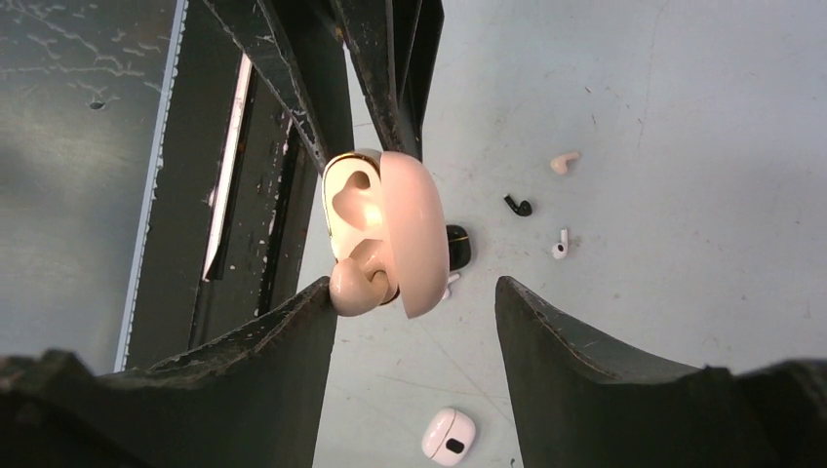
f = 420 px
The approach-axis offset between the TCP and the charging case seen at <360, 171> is 0.019m.
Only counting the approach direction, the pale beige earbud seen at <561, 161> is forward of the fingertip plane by 0.237m.
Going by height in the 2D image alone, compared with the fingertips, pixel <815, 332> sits lower.
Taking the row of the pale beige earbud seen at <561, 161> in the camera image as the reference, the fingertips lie below it.
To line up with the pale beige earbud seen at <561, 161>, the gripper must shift right.
